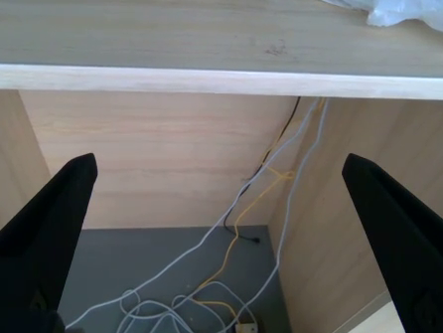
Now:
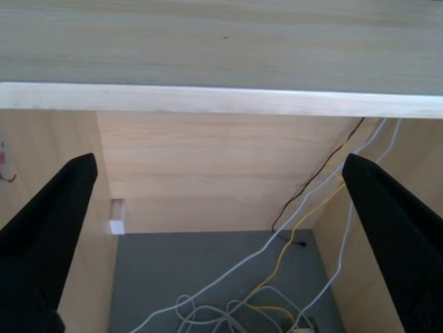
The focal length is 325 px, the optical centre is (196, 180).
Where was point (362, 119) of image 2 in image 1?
[294, 112]
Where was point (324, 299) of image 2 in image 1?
[270, 294]
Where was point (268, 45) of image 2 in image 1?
[8, 24]
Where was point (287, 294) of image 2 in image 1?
[234, 290]
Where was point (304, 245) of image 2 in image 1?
[257, 241]
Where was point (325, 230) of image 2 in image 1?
[276, 226]
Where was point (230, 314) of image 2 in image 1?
[175, 309]
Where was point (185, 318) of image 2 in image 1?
[128, 312]
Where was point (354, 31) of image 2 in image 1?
[114, 10]
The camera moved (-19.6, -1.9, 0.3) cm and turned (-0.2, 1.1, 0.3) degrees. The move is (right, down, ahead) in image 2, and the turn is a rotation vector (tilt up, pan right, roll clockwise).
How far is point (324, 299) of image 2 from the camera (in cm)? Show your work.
In image 1: (270, 294)
Lens distortion: small
With the camera's turn undone = (270, 294) rotated by (0.2, -1.1, -0.3) degrees = (264, 292)
Disparity in x = 264 - 324 = -60 px
Pixels from centre = 264 - 196 = 68 px
Depth = (focal length * move right - pixels from centre * move ahead) / disparity = (325 * (-19.6) - 68 * 0.3) / (-60) = (-6370 - 20.4) / (-60) = -6390.4 / (-60) = 106.5 cm
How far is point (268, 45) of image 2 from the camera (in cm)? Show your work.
In image 1: (8, 24)
Lens distortion: small
With the camera's turn undone = (8, 24) rotated by (0.2, -1.1, -0.3) degrees = (-2, 22)
Disparity in x = -2 - 268 = -270 px
Pixels from centre = -2 - 196 = -198 px
Depth = (focal length * move right - pixels from centre * move ahead) / disparity = (325 * (-19.6) - (-198) * 0.3) / (-270) = (-6370 - (-59.4)) / (-270) = -6310.6 / (-270) = 23.4 cm
